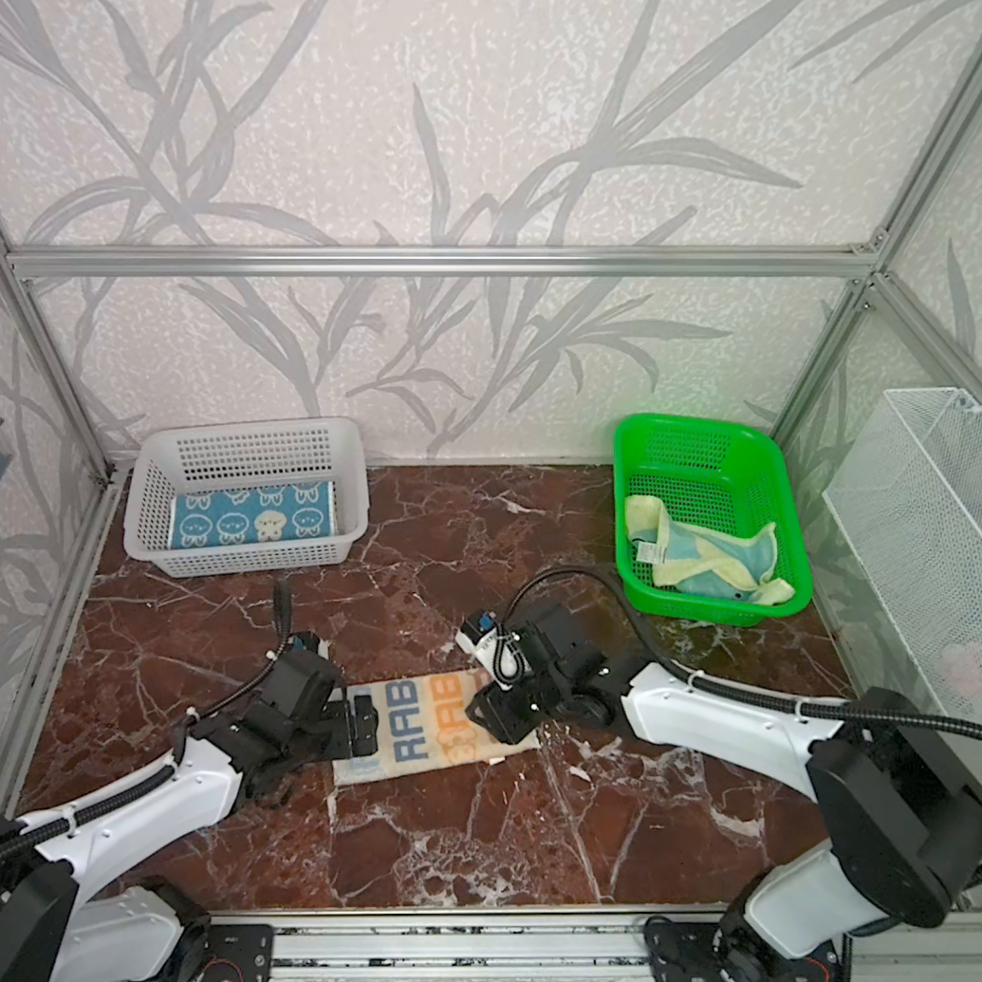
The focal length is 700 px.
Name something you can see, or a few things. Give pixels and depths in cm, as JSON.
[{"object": "blue bunny pattern towel", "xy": [271, 512], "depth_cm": 114.6}, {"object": "white plastic perforated basket", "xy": [290, 493], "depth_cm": 117.1}]
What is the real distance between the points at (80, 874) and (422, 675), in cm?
57.1
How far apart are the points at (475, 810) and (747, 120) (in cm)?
91.2
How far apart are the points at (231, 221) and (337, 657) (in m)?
0.618
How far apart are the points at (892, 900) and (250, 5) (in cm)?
99.8
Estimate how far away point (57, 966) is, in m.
0.446
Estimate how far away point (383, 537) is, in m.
1.144
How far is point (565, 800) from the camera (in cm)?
86.8
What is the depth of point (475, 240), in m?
0.977
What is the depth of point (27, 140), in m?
0.861
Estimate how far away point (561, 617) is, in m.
0.710
